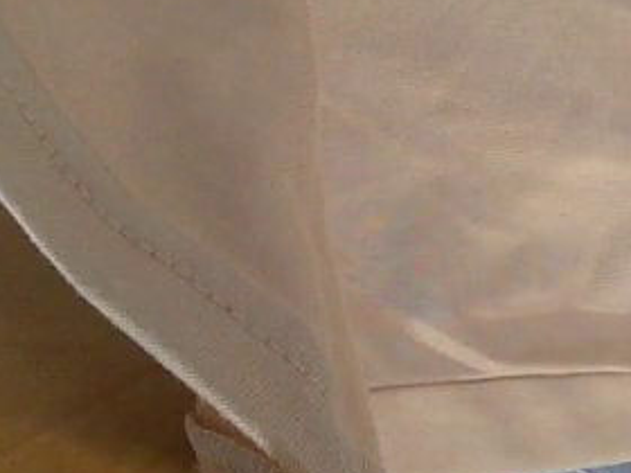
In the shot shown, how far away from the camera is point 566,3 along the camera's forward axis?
7.63 inches

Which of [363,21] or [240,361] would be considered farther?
[363,21]

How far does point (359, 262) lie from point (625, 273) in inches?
2.72

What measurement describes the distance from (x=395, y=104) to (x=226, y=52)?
44 mm

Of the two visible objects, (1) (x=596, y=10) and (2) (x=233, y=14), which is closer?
(2) (x=233, y=14)

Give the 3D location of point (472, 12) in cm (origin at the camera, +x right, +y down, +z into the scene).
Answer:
(3.3, -4.7, 18.7)

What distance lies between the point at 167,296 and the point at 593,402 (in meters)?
0.14

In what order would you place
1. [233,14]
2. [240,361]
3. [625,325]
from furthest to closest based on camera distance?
[625,325] > [233,14] > [240,361]

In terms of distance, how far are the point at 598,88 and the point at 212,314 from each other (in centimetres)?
13.0

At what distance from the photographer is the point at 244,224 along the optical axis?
12.8 cm

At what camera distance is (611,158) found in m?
0.20

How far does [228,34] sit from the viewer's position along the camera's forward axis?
6.11 inches

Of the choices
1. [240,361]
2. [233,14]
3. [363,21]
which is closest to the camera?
[240,361]

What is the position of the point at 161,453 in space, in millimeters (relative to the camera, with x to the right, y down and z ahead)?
(-29, 41, 166)

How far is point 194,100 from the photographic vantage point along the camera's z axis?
0.485 feet

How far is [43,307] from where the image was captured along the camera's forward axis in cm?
16.1

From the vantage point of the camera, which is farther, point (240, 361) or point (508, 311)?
point (508, 311)

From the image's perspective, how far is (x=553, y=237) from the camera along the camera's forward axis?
19.9 centimetres

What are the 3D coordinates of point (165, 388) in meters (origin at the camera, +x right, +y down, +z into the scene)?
(-0.028, 0.029, 0.168)

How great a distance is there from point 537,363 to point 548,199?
3.8 centimetres

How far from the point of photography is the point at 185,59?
0.496 feet

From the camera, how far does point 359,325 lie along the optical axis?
0.18 metres

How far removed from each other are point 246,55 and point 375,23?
0.121 ft
